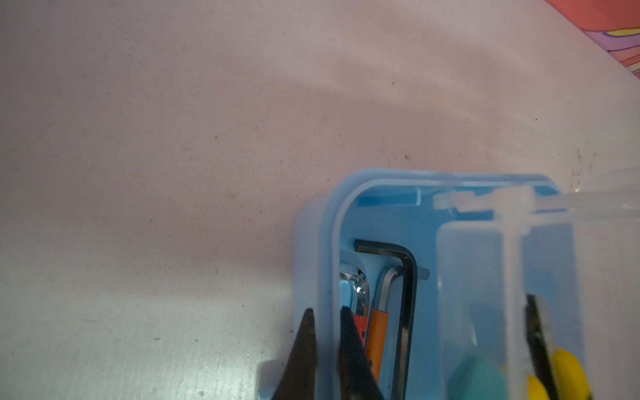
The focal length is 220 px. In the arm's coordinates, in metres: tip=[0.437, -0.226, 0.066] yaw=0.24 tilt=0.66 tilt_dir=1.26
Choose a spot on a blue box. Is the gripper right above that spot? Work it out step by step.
Blue box: pixel (332, 242)
Spot straight below the gripper: (289, 289)
Error right in the picture ≈ -0.003 m
Error up in the picture ≈ 0.034 m
Picture right, in the arm's axes = (cos(yaw), sin(yaw)) = (cos(0.24), sin(0.24)) = (0.971, 0.238)
Picture up, in the arm's axes = (-sin(yaw), cos(yaw)) = (-0.238, 0.971)
Move = error right × picture right + error up × picture up = -0.003 × (0.971, 0.238) + 0.034 × (-0.238, 0.971) = (-0.011, 0.032) m
Goal = tip + move = (0.437, -0.226) + (-0.011, 0.032) = (0.426, -0.194) m
Length of the move = √((-0.011)² + 0.032²) = 0.034 m
Lined up (within 0.02 m)? 0.034 ≥ 0.02, so no
